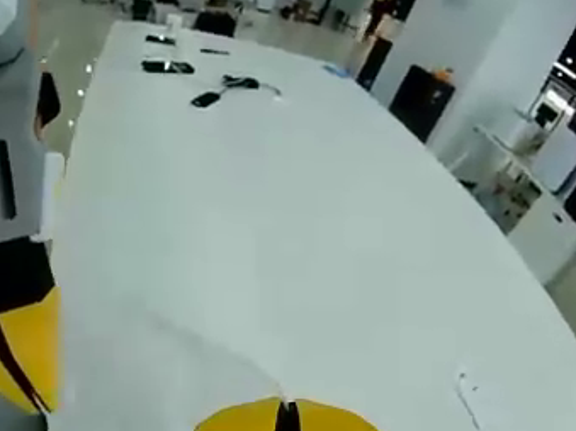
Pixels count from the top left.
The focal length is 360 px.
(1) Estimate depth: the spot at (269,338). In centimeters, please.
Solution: 45.3 centimeters
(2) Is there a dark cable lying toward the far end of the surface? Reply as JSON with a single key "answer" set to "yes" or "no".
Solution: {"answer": "yes"}
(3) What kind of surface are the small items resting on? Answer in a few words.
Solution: A long white tabletop
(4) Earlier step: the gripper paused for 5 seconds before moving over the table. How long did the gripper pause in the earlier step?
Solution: The gripper paused for 5 seconds.
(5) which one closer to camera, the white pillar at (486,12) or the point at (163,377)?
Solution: The point at (163,377)
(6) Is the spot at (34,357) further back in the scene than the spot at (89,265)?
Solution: No
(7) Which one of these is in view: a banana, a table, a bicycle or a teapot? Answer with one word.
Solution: Table
